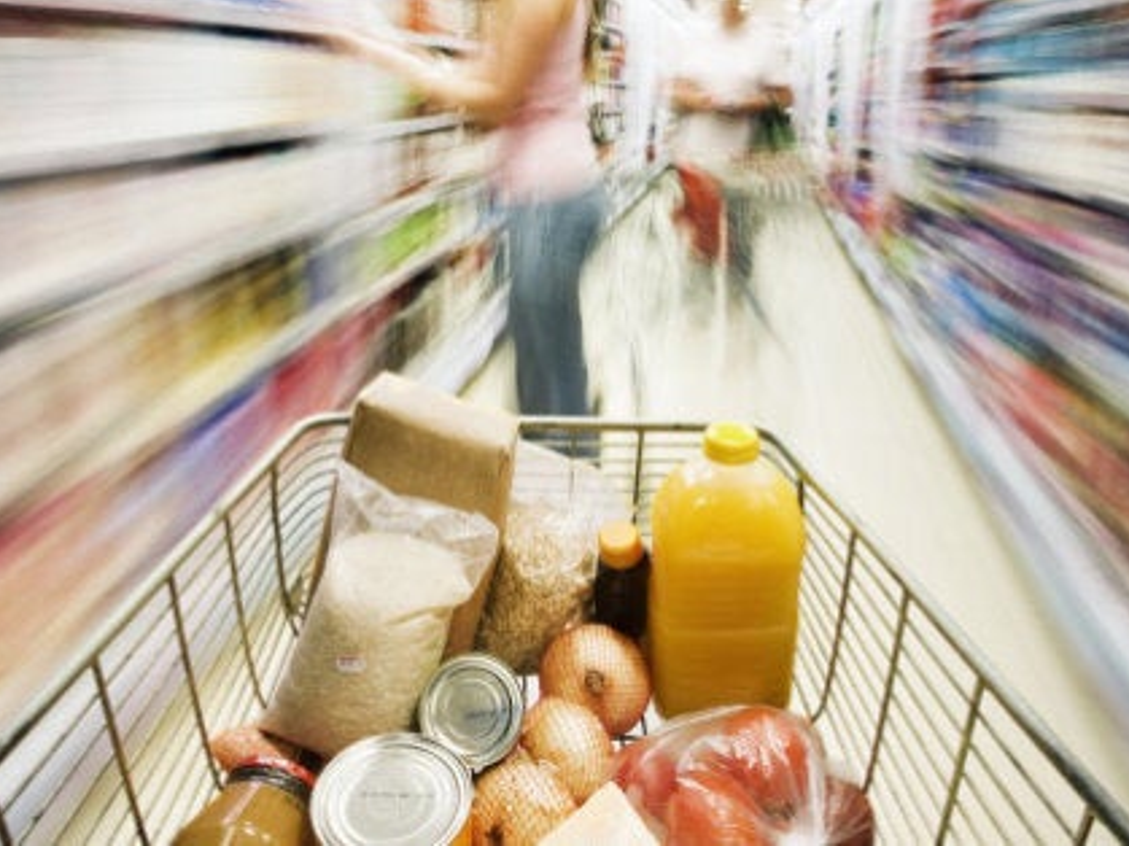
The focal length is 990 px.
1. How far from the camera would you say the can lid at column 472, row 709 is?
27.5 inches.
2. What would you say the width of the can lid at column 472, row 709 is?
2.9 inches.
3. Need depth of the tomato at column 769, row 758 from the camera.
24.8 inches.
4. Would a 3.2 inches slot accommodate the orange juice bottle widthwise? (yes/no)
No.
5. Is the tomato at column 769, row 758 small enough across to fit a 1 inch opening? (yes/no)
No.
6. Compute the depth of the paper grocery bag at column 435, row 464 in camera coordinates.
29.8 inches.
